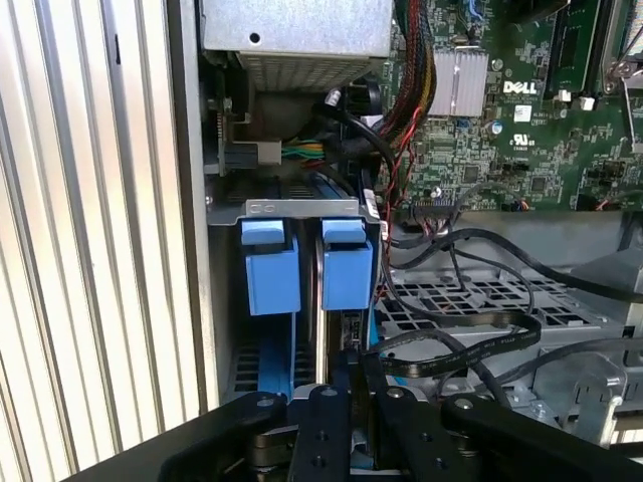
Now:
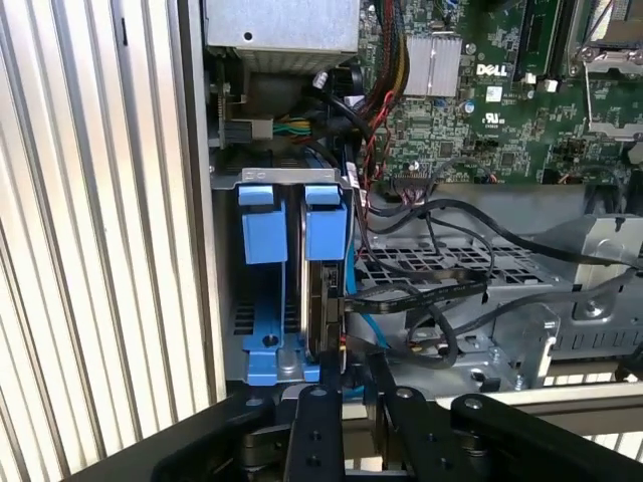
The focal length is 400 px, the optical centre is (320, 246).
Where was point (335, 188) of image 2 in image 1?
[358, 222]
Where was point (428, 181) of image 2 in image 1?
[452, 209]
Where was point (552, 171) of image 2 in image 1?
[587, 196]
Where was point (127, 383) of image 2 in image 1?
[114, 436]
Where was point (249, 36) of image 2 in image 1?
[256, 38]
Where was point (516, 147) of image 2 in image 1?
[548, 170]
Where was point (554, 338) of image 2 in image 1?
[619, 398]
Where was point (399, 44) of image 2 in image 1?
[426, 56]
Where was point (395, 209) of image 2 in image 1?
[415, 240]
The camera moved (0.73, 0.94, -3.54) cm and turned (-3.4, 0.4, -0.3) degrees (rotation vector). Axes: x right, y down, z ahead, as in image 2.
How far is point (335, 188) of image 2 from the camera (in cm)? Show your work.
Same point in image 1: (358, 222)
Lens distortion: small
Without the rotation = (358, 222) rotated by (3.4, -0.4, 0.3) degrees = (356, 198)
Parallax in x = 356 − 335 = 21 px
Pixels from centre = 356 − 320 = 36 px
Depth = (focal length × move right − pixels from centre × move ahead) / parallax = (400 × 0.73 − 36 × (-3.54)) / 21 = (292 − (-127.44)) / 21 = 419.44 / 21 = 20.0 cm
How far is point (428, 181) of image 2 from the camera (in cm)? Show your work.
Same point in image 1: (452, 209)
Lens distortion: small
Without the rotation = (452, 209) rotated by (3.4, -0.4, 0.3) degrees = (450, 186)
Parallax in x = 450 − 428 = 22 px
Pixels from centre = 450 − 320 = 130 px
Depth = (focal length × move right − pixels from centre × move ahead) / parallax = (400 × 0.73 − 130 × (-3.54)) / 22 = (292 − (-460.2)) / 22 = 752.2 / 22 = 34.2 cm
